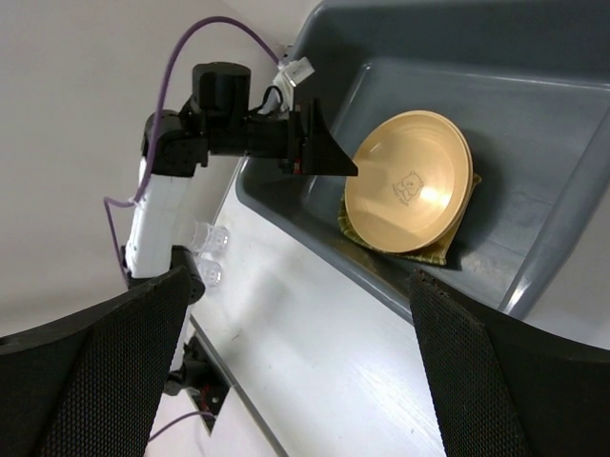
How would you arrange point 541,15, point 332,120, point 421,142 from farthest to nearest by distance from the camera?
1. point 332,120
2. point 421,142
3. point 541,15

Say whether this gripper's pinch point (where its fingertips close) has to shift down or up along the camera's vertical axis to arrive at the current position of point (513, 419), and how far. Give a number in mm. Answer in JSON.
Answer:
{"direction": "down", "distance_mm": 18}

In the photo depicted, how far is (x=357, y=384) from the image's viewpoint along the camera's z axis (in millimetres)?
576

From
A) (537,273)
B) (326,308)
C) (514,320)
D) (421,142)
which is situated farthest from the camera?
(326,308)

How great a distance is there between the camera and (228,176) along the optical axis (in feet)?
3.326

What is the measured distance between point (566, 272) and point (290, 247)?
18.57 inches

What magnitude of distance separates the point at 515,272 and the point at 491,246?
0.147 ft

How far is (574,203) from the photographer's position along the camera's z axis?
0.310 meters

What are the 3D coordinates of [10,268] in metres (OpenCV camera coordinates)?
(-0.654, 0.091, 0.799)

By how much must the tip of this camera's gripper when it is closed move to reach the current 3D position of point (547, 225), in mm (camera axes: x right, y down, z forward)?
(210, -20, 175)

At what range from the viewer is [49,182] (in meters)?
0.778

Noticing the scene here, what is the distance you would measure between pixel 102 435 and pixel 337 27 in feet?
2.205

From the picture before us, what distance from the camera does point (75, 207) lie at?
32.54 inches

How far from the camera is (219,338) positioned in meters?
0.849

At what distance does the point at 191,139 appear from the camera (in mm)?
458

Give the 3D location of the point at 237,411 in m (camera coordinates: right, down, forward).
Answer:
(-0.151, 0.371, 0.741)

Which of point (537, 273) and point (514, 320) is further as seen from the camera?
point (537, 273)

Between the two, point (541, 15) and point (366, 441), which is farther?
point (366, 441)

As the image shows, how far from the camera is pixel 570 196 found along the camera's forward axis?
31.4 centimetres

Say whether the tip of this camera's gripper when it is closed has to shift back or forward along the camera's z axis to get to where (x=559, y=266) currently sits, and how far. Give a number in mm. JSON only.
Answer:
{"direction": "forward", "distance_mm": 166}

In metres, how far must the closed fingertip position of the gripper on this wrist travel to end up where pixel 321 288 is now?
0.531

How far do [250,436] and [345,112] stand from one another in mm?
642

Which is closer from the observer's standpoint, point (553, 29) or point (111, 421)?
point (111, 421)

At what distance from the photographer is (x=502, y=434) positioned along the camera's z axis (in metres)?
0.075

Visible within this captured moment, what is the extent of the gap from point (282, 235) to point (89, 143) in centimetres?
46.1

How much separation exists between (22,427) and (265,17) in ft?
3.035

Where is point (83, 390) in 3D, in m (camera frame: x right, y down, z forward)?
(-0.050, 0.036, 0.080)
